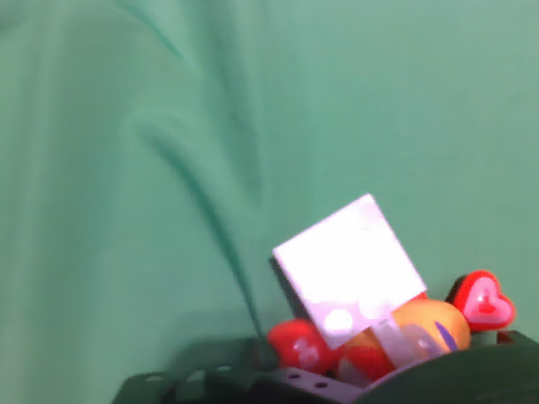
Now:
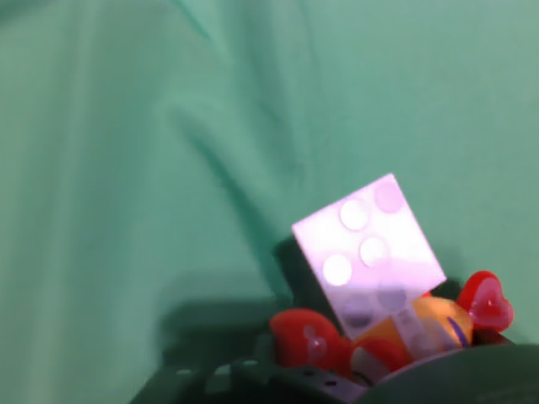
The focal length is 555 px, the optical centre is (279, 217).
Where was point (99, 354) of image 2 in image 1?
[70, 388]
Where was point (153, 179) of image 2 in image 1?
[119, 199]
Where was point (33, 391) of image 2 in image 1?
out of view
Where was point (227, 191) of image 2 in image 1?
[197, 207]
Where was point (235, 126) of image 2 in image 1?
[202, 139]
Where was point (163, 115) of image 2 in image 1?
[126, 132]
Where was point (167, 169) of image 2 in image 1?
[134, 188]
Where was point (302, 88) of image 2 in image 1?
[268, 96]
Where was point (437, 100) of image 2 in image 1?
[407, 101]
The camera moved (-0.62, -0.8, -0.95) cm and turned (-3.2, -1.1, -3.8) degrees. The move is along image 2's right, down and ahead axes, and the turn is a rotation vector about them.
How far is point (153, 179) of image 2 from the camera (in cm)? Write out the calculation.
Same point in image 1: (119, 199)
Lens distortion: small
With the camera's turn undone = (119, 199) rotated by (3.2, 1.1, 3.8) degrees = (132, 158)
Parallax in x = 132 - 153 = -21 px
Pixels from centre = 132 - 279 = -147 px
Depth = (focal length * move right - pixels from centre * move ahead) / parallax = (555 * (-0.62) - (-147) * (-0.95)) / (-21) = (-344.1 - 139.65) / (-21) = -483.75 / (-21) = 23.0 cm
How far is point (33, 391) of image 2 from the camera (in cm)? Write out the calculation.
Same point in image 1: out of view, so can't triangulate
Depth by eye: about 23.5 cm
